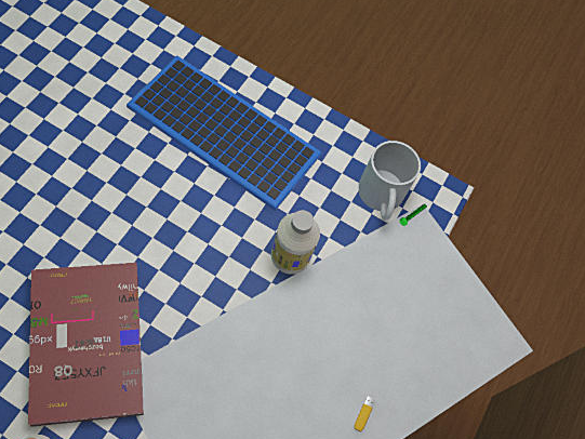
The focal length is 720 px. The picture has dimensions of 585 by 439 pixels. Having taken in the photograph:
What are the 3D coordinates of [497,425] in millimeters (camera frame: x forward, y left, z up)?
(1688, -472, -473)

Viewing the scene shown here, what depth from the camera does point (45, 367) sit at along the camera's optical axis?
97.0 cm

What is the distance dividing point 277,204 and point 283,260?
4.30 inches

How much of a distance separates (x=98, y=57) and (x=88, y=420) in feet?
1.96

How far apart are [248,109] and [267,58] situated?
1.08 m

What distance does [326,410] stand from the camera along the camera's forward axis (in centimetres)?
101.5

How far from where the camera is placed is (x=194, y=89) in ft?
3.91

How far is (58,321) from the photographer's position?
998 mm

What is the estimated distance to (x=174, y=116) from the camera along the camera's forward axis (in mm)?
1166

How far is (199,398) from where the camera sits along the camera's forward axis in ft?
3.27

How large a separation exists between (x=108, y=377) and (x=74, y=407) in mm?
57

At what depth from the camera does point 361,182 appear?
1.15 meters

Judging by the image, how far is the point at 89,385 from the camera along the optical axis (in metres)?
0.97

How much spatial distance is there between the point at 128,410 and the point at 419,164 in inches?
21.56

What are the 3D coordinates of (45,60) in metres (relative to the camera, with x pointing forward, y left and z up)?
(1.198, 0.413, 0.267)

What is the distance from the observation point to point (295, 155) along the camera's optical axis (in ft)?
3.82

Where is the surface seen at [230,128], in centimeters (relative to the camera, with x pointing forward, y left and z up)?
(117.4, 10.0, 14.9)
